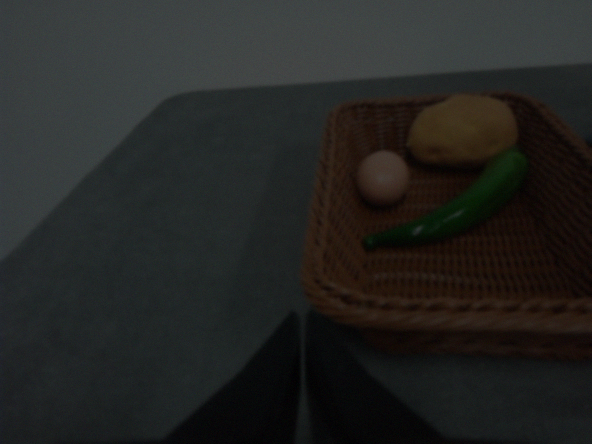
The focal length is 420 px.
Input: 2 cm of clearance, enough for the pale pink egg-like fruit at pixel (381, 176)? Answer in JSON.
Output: {"estimate": false}
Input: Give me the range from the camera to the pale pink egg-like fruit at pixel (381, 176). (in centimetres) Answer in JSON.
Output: {"estimate_cm": 33.1}
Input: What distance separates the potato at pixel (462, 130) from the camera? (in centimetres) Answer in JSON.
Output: {"estimate_cm": 35.4}
